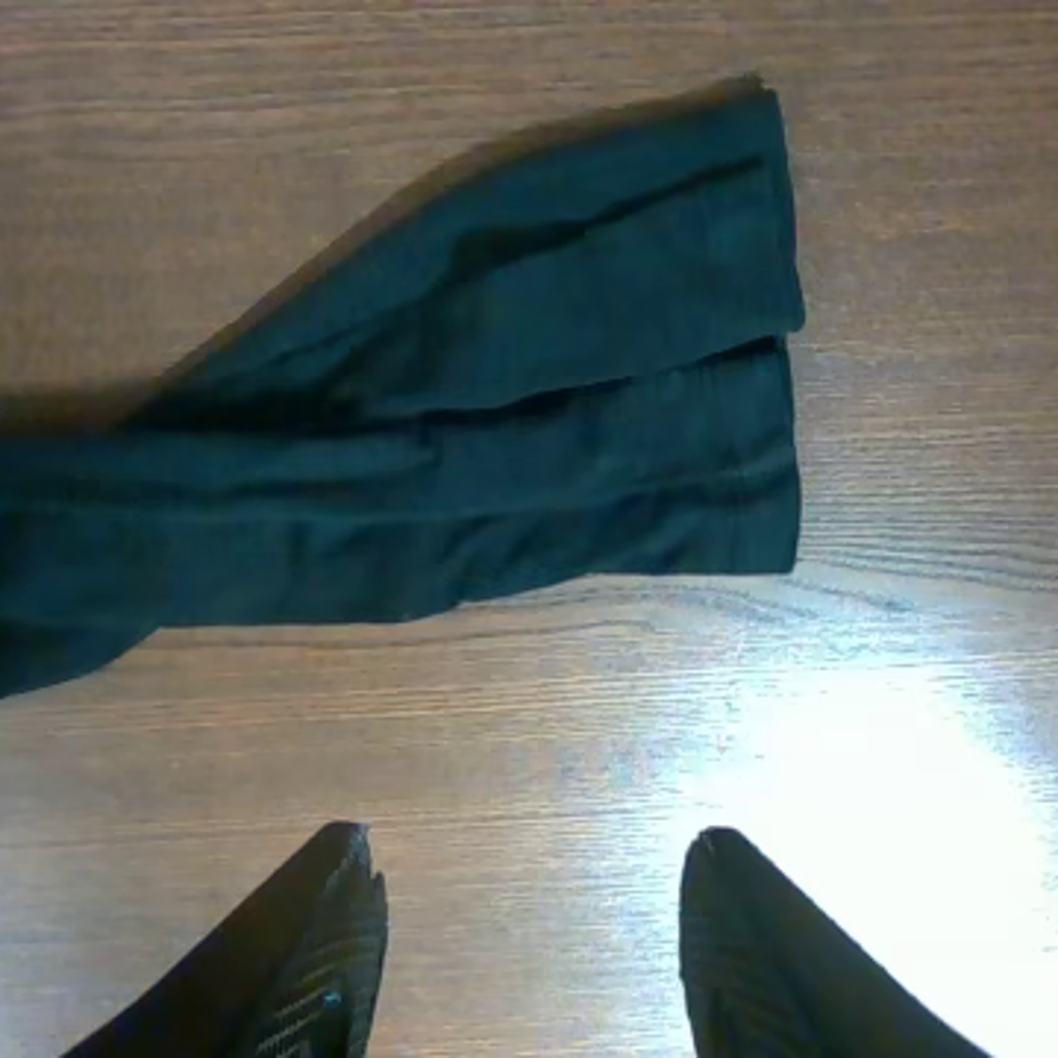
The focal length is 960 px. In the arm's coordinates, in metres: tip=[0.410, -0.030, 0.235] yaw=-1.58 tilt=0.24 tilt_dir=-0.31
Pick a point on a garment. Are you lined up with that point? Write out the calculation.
Garment: at (489, 427)
Spot straight below the gripper: (483, 494)
Gap right in the image ~ 0.002 m
Gap up in the image ~ 0.023 m
Image right, in the arm's axes = (cos(yaw), sin(yaw)) = (cos(-1.58), sin(-1.58)) = (-0.009, -1.000)
Image up, in the arm's axes = (-sin(yaw), cos(yaw)) = (1.000, -0.009)
Move = gap right * image right + gap up * image up = 0.002 * (-0.009, -1.000) + 0.023 * (1.000, -0.009) = (0.023, -0.002) m
Target = tip + move = (0.410, -0.030) + (0.023, -0.002) = (0.433, -0.032) m
Length of the move = sqrt(0.023**2 + (-0.002)**2) = 0.023 m
Lined up (within 0.02 m)? 0.023 >= 0.02, so no
